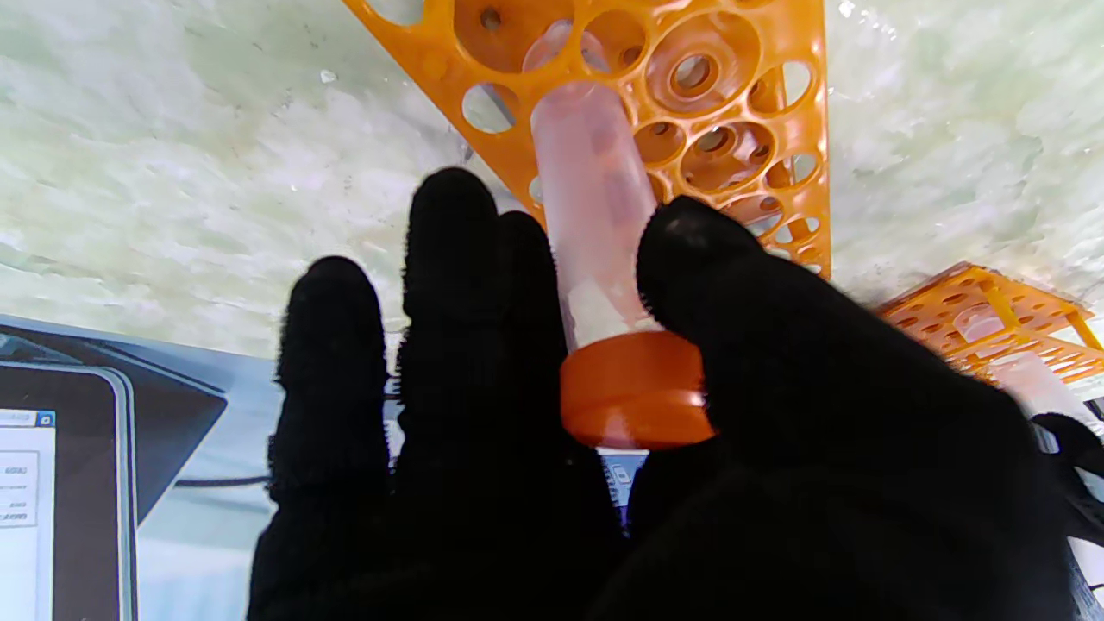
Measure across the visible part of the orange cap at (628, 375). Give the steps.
Real size: about 2.3 cm
Opposite edges: (622, 334), (640, 449)
Size in the image = sqrt((640 - 622)^2 + (449 - 334)^2) = 116 px
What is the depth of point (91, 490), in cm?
37.2
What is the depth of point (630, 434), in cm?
9.0
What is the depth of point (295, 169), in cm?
21.0
